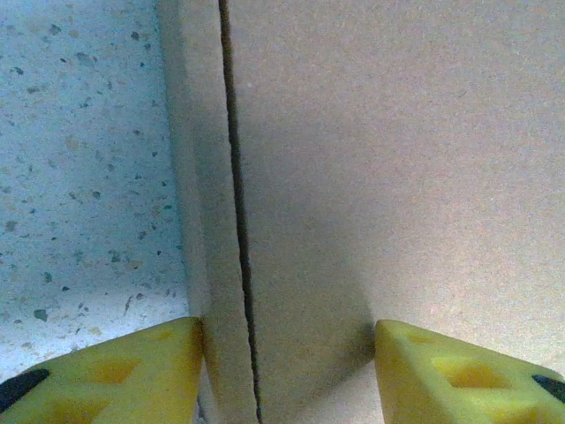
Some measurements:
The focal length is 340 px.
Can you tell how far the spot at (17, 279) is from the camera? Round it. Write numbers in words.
Ten centimetres

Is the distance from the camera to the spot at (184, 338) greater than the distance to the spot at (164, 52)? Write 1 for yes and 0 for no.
0

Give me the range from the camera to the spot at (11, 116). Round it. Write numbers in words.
Ten centimetres

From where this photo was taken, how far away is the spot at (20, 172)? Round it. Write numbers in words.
Ten centimetres

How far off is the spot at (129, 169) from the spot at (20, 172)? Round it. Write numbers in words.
Three centimetres

